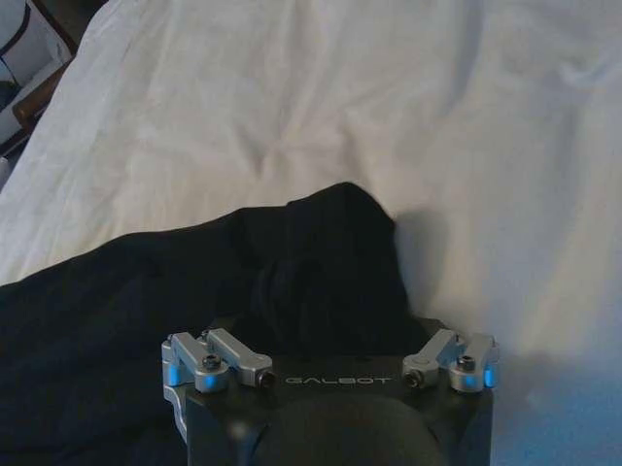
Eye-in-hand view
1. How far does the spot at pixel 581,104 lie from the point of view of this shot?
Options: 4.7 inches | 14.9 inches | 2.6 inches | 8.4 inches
8.4 inches
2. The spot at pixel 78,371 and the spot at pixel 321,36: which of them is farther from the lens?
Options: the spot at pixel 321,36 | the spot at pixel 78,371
the spot at pixel 321,36
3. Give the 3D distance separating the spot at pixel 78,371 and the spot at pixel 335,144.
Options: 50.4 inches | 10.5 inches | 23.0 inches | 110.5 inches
10.5 inches
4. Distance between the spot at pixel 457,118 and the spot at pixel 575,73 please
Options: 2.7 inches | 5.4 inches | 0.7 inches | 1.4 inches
2.7 inches
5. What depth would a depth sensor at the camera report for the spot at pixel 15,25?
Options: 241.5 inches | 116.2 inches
116.2 inches
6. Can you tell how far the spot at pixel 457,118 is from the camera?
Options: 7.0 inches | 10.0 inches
10.0 inches
